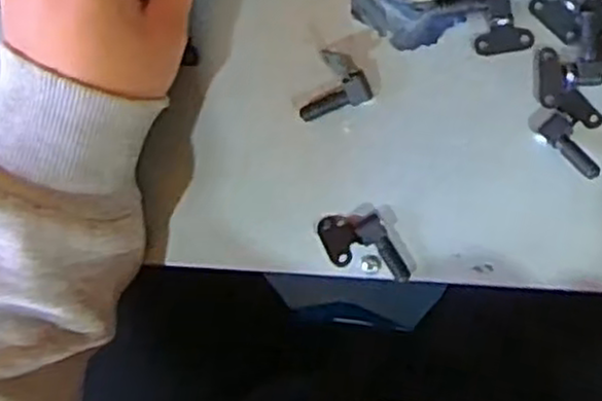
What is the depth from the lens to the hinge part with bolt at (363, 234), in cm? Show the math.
Opposite edges: (318, 222), (409, 279)
Physical span parallel to the image plane ≈ 5.2 cm
Span in pixels = √((409 − 318)² + (279 − 222)²) = 107 px
Focal length ≈ 760 px
Depth = focal length × physical span / span in pixels = 760 × 5.2 / 107 = 36.9 cm
